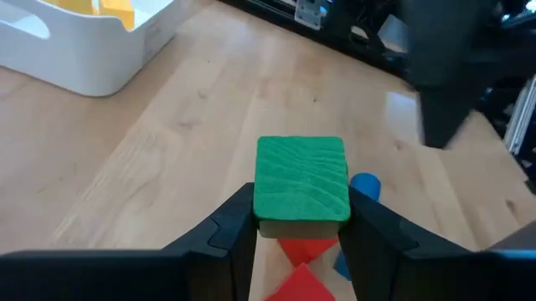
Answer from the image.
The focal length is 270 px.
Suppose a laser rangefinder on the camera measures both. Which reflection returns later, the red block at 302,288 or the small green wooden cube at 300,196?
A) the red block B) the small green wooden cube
A
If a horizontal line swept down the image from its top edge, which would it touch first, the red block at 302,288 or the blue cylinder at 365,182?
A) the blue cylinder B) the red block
A
